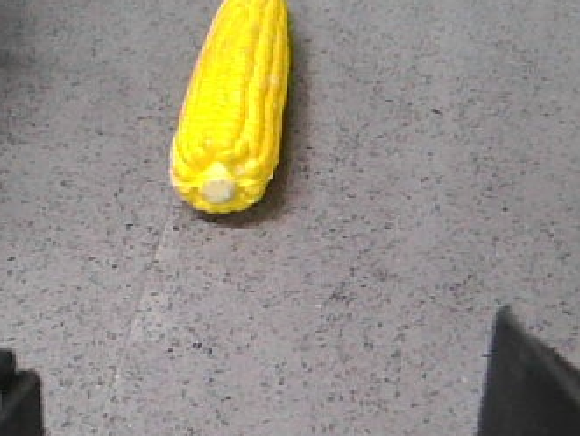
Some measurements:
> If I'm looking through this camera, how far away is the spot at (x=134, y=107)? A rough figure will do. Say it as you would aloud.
Forty-six centimetres
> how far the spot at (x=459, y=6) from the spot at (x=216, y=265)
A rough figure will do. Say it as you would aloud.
Twenty-four centimetres
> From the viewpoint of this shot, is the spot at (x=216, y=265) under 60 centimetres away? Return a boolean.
True
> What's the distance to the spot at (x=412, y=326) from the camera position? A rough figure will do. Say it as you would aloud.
Thirty-six centimetres
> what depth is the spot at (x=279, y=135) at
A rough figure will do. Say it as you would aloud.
Forty centimetres
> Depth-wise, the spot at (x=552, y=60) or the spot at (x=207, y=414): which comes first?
The spot at (x=207, y=414)
